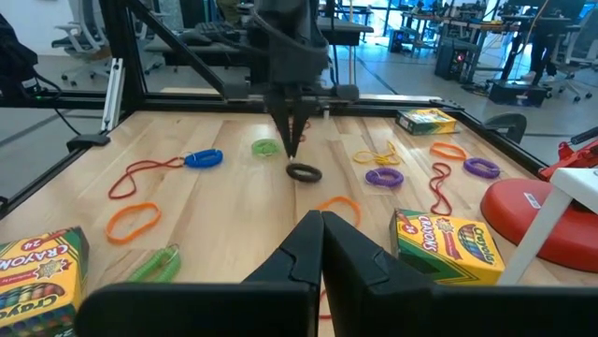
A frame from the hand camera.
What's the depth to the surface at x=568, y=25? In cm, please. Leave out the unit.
345.2
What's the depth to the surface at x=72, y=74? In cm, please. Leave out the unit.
354.5
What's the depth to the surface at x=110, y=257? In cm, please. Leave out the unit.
29.8
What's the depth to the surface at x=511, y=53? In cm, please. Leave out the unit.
376.0
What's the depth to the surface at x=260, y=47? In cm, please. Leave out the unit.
35.6
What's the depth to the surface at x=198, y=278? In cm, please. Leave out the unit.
28.2
